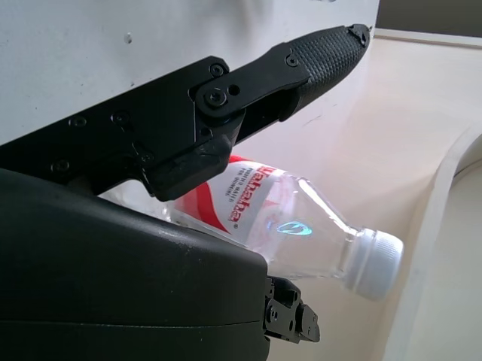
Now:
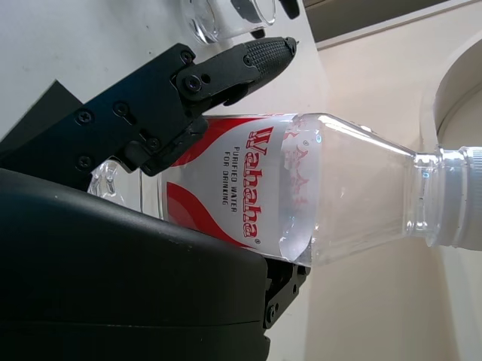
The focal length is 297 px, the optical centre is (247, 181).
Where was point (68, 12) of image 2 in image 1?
out of view
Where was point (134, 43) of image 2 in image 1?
out of view
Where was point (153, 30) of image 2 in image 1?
out of view
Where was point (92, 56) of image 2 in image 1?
out of view
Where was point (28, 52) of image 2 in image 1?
out of view
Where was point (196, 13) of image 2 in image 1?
out of view
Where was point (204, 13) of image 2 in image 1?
out of view
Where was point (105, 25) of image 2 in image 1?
out of view
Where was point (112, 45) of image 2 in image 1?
out of view
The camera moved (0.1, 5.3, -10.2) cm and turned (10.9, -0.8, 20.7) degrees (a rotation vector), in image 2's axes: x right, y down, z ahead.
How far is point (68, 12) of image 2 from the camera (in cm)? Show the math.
In image 1: out of view, so can't triangulate
Depth by eye ≈ 21.2 cm
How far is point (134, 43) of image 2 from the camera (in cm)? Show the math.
In image 1: out of view, so can't triangulate
Depth by eye ≈ 26.4 cm
